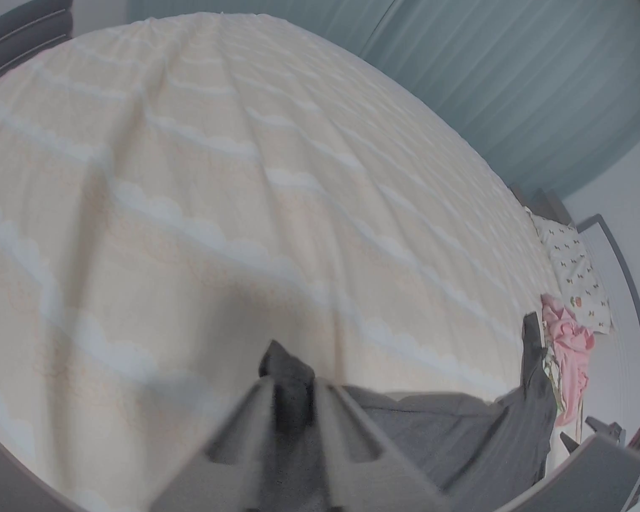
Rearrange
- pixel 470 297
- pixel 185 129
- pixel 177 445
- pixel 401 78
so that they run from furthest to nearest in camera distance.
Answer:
pixel 401 78 → pixel 470 297 → pixel 185 129 → pixel 177 445

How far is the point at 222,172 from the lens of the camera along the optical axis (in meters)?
0.138

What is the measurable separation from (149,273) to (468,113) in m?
1.544

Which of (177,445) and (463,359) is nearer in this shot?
(177,445)

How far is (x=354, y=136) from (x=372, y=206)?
0.119 metres

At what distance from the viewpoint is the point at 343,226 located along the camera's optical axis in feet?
0.556

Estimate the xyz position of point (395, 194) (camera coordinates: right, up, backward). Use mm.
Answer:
(84, 68, -236)

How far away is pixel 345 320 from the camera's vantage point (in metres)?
0.131

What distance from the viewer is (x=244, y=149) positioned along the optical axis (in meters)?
0.156

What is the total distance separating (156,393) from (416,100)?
106.4cm

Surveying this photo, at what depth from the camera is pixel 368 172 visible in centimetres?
22.7

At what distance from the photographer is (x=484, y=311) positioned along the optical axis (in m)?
0.233

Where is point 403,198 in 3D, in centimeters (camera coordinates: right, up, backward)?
(9.5, 6.6, -24.1)

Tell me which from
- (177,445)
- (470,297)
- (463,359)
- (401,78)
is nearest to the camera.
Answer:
(177,445)

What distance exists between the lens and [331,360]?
0.115 m

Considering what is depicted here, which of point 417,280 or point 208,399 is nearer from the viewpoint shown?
point 208,399

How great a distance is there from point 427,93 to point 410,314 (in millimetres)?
1357

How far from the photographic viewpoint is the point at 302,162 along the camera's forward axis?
0.178 meters

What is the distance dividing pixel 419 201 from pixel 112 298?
30.3 cm

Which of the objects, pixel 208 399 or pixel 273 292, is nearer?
pixel 208 399

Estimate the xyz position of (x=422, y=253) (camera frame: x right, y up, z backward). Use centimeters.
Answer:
(10.3, 0.3, -21.1)

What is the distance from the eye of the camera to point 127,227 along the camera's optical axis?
93 mm
